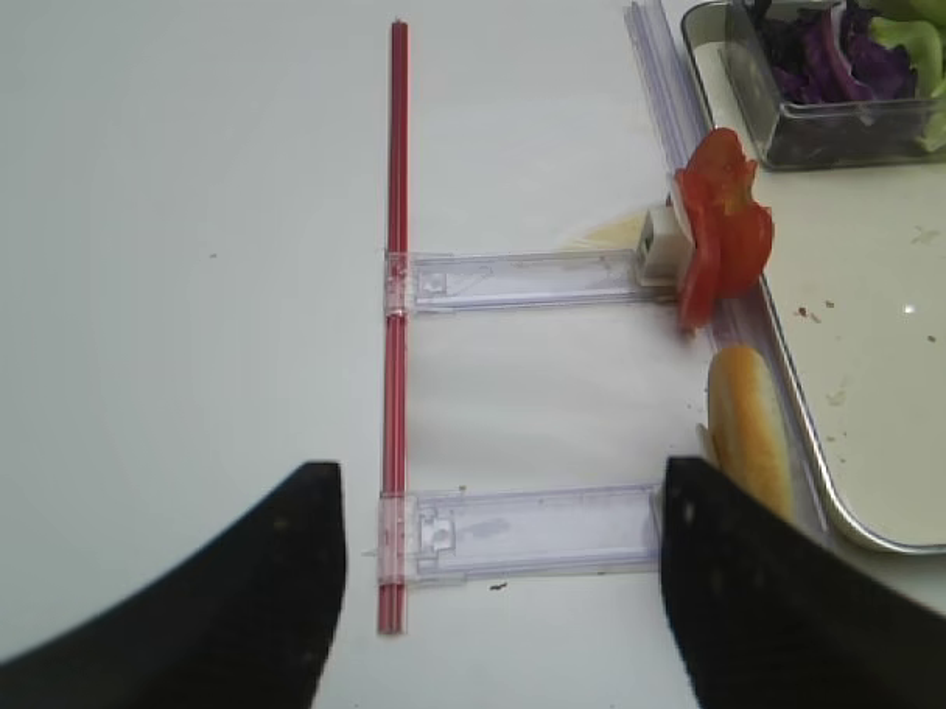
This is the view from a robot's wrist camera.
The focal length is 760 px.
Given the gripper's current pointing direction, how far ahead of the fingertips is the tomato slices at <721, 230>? It's 25.4 centimetres.
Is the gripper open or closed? The gripper is open.
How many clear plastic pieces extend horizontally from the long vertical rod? There are two clear plastic pieces extending horizontally from the rod.
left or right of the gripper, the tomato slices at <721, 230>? Looks like right.
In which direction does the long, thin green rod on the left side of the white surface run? The long, thin rod is red rather than green, and it runs from the top of the photo towards the bottom.
